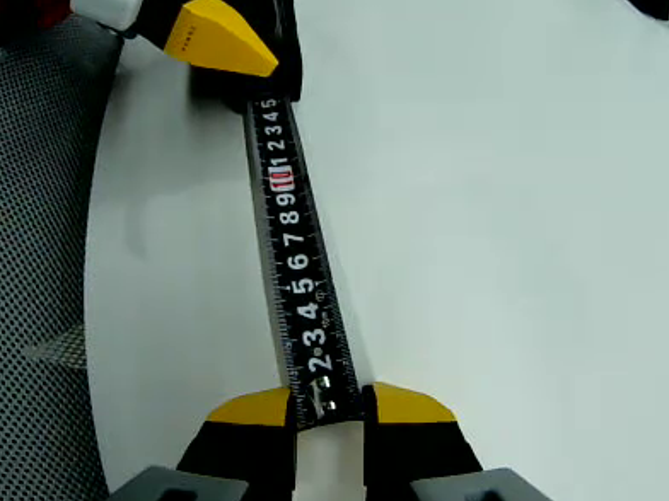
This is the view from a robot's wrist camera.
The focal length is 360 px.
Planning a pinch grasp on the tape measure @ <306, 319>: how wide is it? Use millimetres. 23 mm, roughly.
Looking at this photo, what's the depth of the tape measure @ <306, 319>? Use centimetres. Roughly 11.7 cm.
